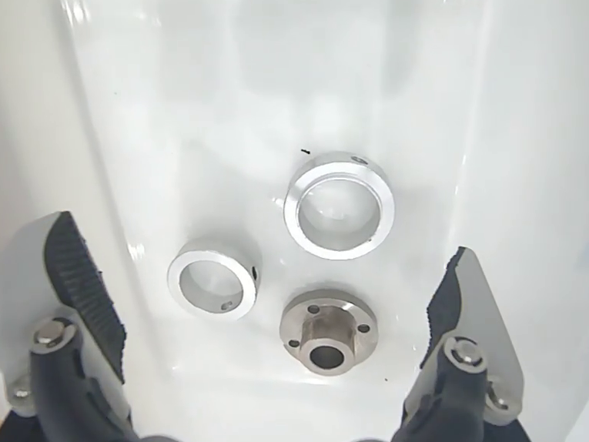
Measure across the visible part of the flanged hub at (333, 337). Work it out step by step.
Actual size ≈ 4.7 cm
Opposite edges: (306, 293), (352, 368)
Size in the image = √((352 - 306)² + (368 - 293)²) = 88 px
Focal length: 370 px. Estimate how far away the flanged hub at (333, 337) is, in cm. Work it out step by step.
Distance = focal length · actual size / size in the image = 370 · 4.7 / 88 = 19.8 cm
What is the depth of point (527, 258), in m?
0.178
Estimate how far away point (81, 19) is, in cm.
15.8
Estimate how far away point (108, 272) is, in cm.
22.8
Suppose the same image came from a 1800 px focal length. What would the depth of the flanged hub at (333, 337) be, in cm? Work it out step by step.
Distance = focal length · actual size / size in the image = 1800 · 4.7 / 88 = 96.1 cm
